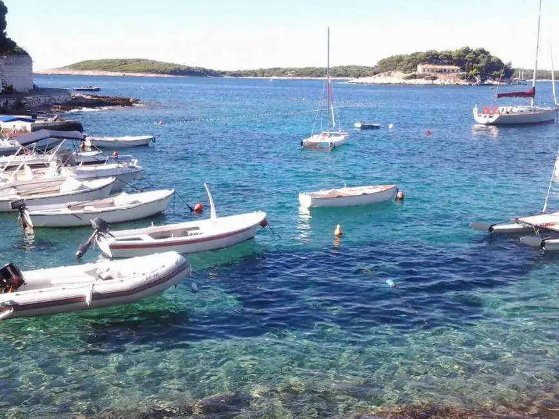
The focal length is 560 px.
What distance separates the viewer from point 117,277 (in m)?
18.7

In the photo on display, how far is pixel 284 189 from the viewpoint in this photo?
36.2m

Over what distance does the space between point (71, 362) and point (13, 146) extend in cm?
3267

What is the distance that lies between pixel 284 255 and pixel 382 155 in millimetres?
29359

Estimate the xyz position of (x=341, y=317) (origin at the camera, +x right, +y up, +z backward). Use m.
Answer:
(1.96, -3.42, -17.64)

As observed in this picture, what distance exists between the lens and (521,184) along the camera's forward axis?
37594mm

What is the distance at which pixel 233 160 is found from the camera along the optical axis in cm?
4716

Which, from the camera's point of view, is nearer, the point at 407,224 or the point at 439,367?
the point at 439,367

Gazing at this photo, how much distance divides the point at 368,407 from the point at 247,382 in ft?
10.1

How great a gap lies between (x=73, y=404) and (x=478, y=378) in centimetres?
996

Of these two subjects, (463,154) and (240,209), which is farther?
(463,154)

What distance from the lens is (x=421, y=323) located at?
17.2 meters

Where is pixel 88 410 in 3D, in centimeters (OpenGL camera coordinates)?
(-441, -463, -1285)

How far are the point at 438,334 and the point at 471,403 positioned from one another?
3.52 m

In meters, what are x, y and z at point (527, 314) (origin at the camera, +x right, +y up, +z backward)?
(7.95, -3.37, -17.86)

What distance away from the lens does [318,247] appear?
80.4 feet

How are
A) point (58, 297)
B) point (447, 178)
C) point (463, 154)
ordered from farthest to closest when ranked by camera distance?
point (463, 154) > point (447, 178) > point (58, 297)

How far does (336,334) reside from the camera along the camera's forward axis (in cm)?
1653

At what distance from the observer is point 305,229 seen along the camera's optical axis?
27.2 m

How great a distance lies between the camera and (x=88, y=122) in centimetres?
7375

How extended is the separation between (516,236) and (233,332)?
600 inches

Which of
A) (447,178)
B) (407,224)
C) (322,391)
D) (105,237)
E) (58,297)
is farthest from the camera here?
(447,178)

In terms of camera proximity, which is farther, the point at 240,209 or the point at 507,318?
the point at 240,209
